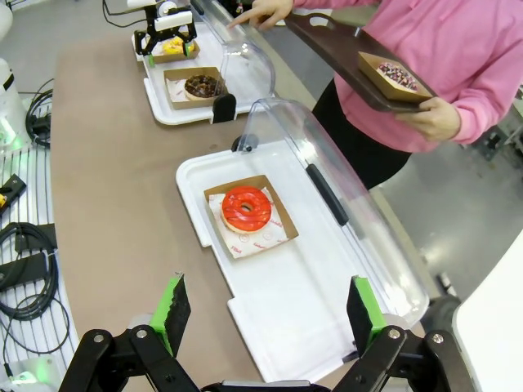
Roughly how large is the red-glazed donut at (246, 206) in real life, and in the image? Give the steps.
Real size ≈ 8.8 cm
Edges: (221, 209), (270, 209)
Size in pixels = 270 − 221 = 49 px
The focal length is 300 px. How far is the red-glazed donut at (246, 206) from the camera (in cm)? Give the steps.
Depth = focal length × real size ÷ size in pixels = 300 × 8.8 ÷ 49 = 53.9 cm
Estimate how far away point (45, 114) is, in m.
0.71
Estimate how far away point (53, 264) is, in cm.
52.8
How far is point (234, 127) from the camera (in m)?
0.67
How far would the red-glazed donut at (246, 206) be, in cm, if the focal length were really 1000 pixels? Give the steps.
Depth = focal length × real size ÷ size in pixels = 1000 × 8.8 ÷ 49 = 179.6 cm
